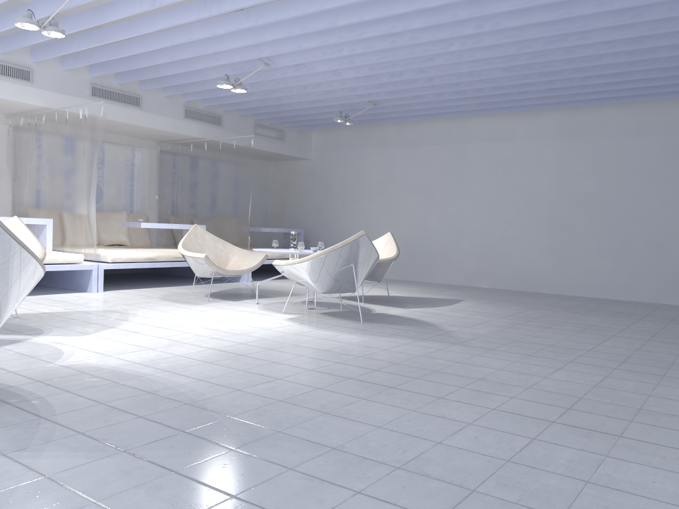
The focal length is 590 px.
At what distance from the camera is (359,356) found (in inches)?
138

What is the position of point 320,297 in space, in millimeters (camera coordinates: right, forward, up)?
(-208, 6471, -478)

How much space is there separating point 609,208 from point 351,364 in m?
5.72

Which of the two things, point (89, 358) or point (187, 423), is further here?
point (89, 358)

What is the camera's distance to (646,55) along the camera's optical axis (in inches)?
215

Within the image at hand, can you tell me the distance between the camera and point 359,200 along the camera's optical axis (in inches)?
391

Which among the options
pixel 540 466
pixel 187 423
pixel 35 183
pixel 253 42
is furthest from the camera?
pixel 35 183

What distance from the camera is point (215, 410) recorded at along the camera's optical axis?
236cm

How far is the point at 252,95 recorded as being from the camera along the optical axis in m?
7.87

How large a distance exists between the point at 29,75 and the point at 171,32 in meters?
1.96

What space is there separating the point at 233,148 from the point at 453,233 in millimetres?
3512

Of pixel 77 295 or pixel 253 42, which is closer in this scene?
pixel 253 42

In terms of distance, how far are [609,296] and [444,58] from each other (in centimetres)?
397

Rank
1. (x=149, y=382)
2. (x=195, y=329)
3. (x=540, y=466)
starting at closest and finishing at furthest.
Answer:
(x=540, y=466)
(x=149, y=382)
(x=195, y=329)

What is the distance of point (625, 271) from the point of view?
758 cm

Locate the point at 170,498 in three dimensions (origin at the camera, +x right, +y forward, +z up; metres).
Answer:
(-0.46, 1.59, -0.66)

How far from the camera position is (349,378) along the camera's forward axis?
298 cm

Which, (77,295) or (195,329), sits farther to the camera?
(77,295)

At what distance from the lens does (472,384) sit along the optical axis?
9.69ft

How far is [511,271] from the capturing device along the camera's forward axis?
27.7 feet

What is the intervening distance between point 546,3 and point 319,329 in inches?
114

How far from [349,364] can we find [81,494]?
184cm

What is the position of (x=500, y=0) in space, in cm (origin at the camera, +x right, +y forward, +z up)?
(122, 446, 193)
